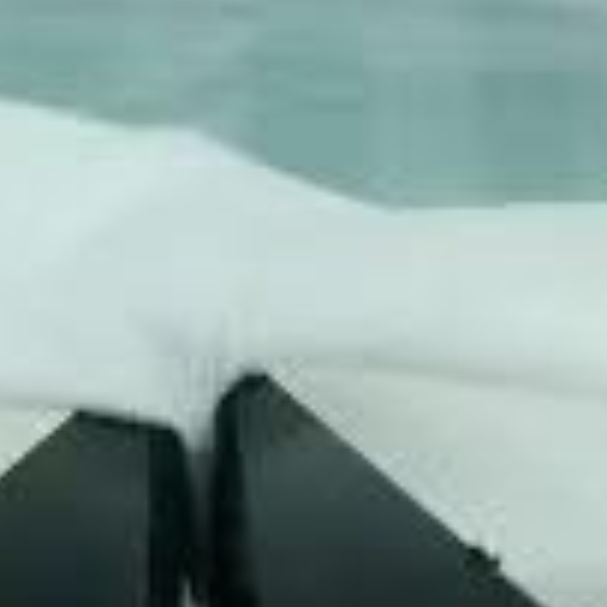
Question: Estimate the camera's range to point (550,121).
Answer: 17.7 inches

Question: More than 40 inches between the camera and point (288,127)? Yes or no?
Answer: no

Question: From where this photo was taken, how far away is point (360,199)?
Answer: 16.3 inches

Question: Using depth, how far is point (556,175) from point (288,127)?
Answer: 3.7 inches

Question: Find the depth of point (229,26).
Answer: 15.6 inches

